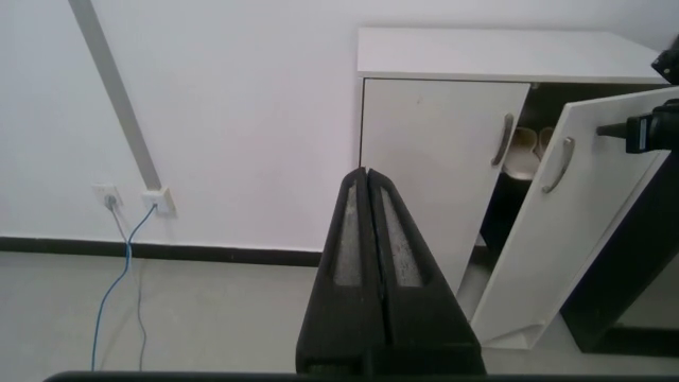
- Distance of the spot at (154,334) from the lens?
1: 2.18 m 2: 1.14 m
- 2: 1.14 m
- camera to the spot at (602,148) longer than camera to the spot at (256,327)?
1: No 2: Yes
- 1: No
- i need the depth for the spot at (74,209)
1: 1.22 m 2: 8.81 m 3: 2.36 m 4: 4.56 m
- 1: 1.22 m
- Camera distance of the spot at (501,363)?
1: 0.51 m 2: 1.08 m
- 2: 1.08 m
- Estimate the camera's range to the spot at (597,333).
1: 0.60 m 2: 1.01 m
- 2: 1.01 m
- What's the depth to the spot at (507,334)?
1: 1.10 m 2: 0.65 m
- 1: 1.10 m
